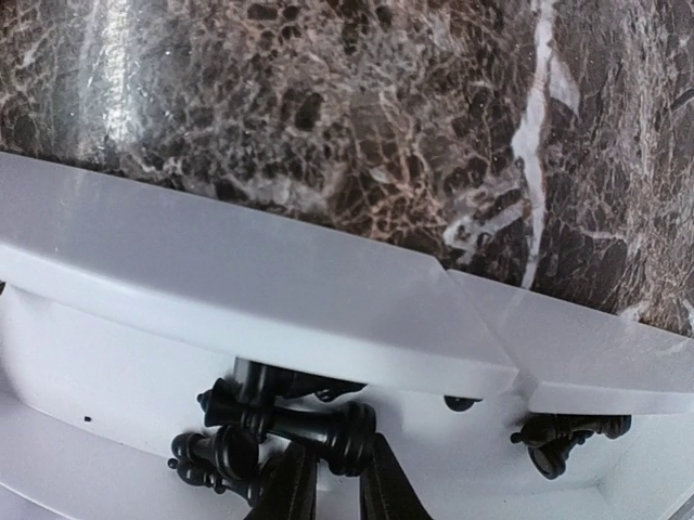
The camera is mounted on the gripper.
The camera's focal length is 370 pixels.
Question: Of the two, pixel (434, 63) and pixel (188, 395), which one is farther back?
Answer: Pixel (188, 395) lies farther out.

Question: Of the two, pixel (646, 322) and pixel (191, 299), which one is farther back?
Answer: Pixel (646, 322) lies farther out.

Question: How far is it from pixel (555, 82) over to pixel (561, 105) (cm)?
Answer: Around 0.5 cm, point to point.

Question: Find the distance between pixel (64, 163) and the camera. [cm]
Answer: 6.7 cm.

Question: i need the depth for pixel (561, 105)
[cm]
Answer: It's 6.9 cm away.

